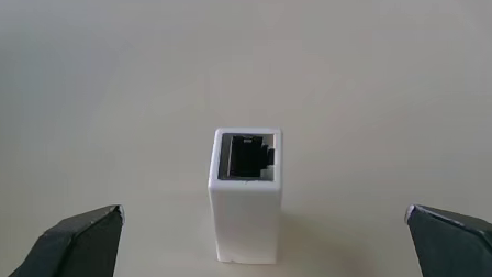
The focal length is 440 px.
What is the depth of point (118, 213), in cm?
10.0
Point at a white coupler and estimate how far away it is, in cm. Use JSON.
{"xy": [247, 195], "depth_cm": 11.5}
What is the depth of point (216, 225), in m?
0.123
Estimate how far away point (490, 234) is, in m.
0.077
